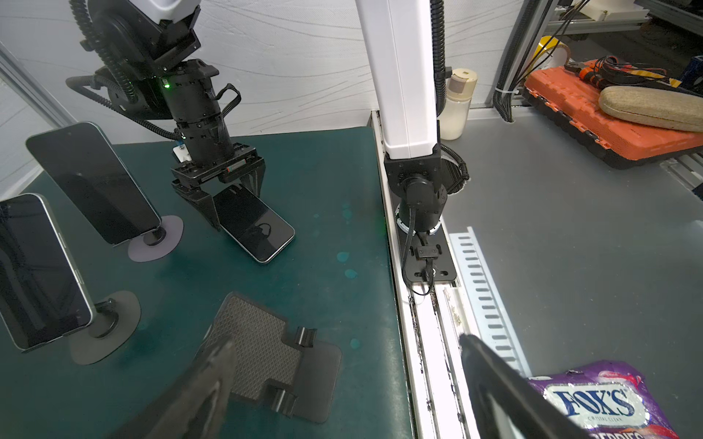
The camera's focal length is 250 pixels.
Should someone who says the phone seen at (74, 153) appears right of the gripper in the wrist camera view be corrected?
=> yes
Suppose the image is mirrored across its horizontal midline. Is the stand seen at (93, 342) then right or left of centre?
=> left
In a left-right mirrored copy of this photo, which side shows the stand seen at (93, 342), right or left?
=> right
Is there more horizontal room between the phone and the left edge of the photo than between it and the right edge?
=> no
